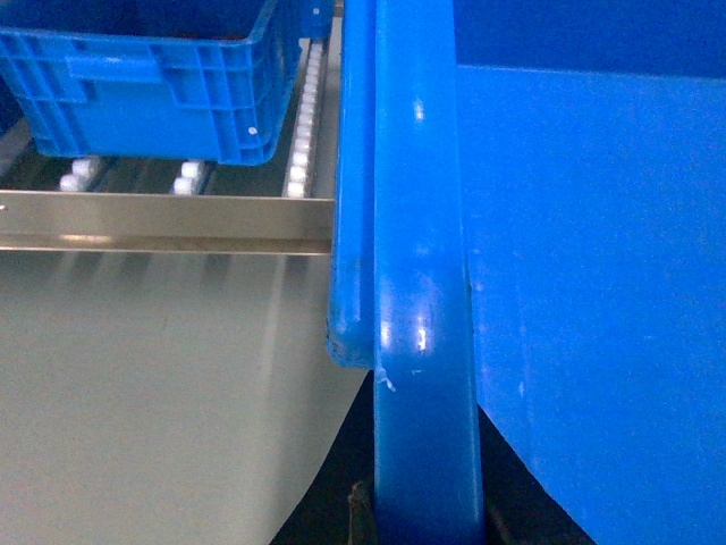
Of the pair the spot at 695,273 and the spot at 331,453, the one farther out is the spot at 695,273.
Straight-line distance, the spot at 438,63 to the spot at 477,523: 7.9 centimetres.
The 3D distance between the spot at 449,370 and the spot at 655,74 comes to 31.0 centimetres.
Given the spot at 477,523 and the spot at 655,74, the farther one from the lens is the spot at 655,74.
